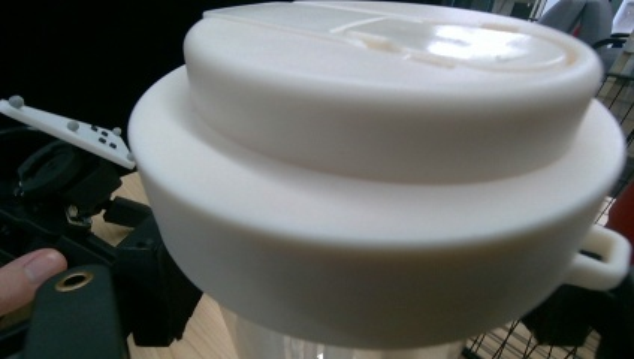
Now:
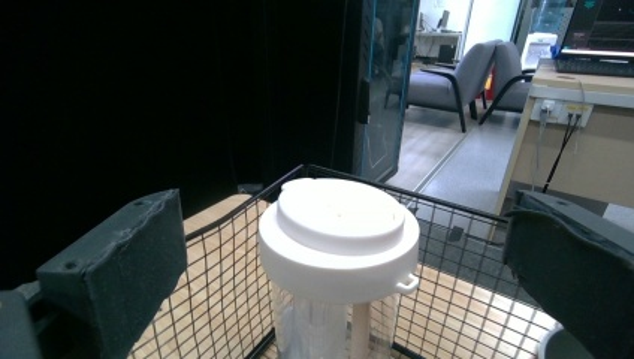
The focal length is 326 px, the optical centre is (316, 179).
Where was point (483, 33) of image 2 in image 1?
out of view
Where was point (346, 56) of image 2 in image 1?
out of view
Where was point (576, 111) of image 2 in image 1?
out of view
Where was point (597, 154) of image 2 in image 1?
out of view
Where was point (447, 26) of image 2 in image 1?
out of view
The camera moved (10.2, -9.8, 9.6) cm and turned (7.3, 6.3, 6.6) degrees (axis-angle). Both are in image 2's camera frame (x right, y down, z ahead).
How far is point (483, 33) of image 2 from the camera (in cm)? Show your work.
Same point in image 1: out of view, so can't triangulate
Depth ≈ 406.8 cm
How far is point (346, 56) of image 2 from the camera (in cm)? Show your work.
Same point in image 1: out of view, so can't triangulate
Depth ≈ 123.5 cm
